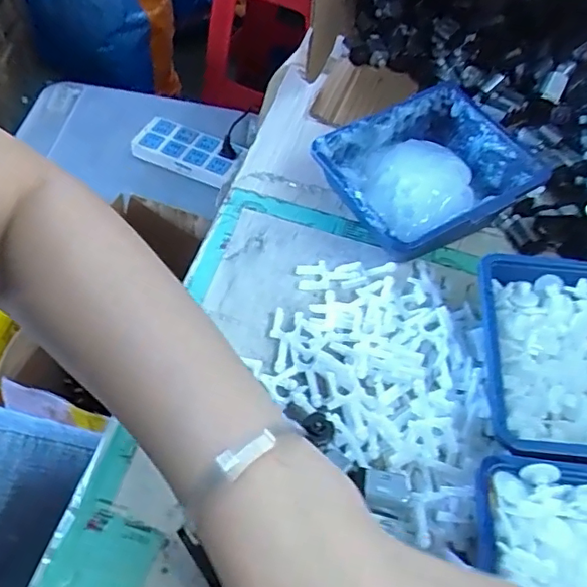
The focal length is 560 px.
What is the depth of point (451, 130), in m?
0.36
